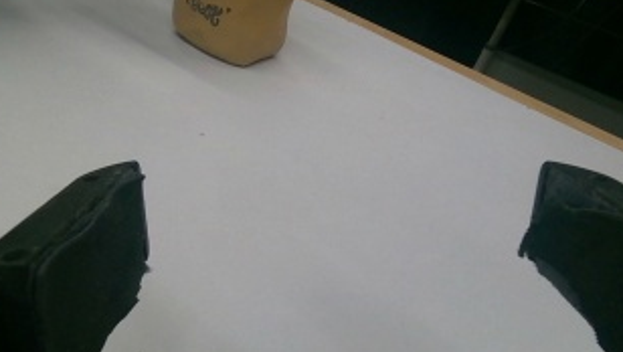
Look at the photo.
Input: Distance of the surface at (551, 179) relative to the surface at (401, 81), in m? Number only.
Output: 0.29
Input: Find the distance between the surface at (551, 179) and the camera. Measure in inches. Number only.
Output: 4
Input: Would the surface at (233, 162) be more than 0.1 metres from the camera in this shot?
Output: Yep
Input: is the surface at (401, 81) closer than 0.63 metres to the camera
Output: Yep
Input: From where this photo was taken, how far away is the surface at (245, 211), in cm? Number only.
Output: 20
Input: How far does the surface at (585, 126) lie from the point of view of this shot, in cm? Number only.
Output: 46
